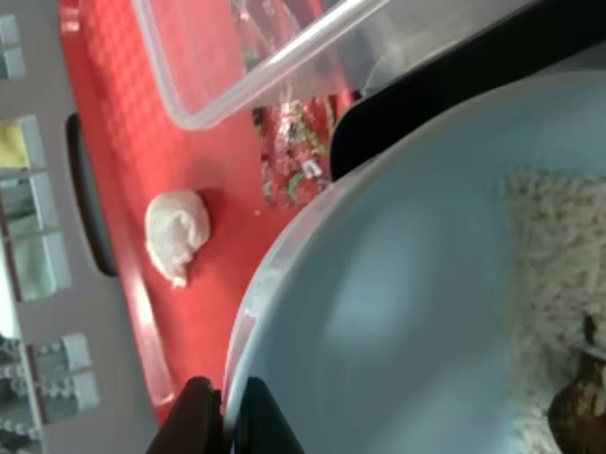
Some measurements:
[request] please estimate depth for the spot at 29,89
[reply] Roughly 487 millimeters.
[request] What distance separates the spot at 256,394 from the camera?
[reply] Roughly 86 millimeters.
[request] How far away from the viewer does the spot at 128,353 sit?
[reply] Roughly 489 millimeters.
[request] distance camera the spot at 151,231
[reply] Roughly 383 millimeters.
